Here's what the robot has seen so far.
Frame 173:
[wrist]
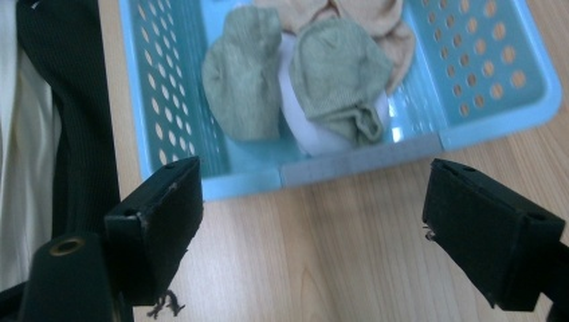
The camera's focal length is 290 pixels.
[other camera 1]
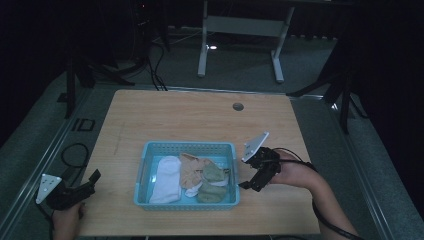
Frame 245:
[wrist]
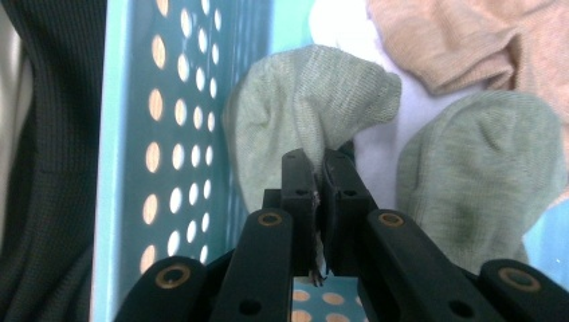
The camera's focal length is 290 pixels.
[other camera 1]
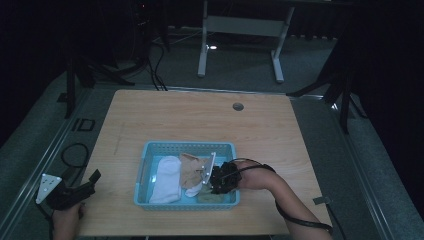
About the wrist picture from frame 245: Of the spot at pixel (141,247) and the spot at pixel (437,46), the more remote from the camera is the spot at pixel (437,46).
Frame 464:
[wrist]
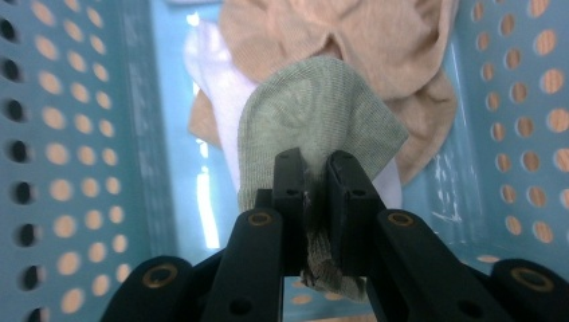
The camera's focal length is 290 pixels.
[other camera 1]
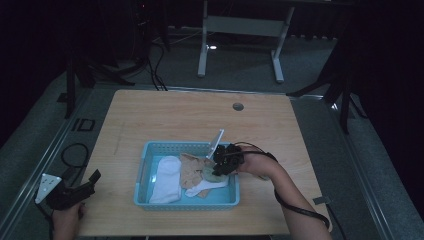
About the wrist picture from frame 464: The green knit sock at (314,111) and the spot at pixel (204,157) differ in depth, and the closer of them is the green knit sock at (314,111).
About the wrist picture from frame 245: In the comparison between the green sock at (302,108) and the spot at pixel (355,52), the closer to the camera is the green sock at (302,108).
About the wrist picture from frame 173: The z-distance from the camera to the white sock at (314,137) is 0.196m.
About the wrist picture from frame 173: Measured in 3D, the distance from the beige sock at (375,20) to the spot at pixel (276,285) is 0.211m.
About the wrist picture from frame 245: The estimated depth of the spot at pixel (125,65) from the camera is 0.070m.
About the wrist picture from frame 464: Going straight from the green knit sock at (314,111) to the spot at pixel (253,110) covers 0.026m.
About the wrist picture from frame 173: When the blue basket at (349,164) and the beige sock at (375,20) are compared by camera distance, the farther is the beige sock.
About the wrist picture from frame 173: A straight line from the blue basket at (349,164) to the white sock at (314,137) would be 0.060m long.
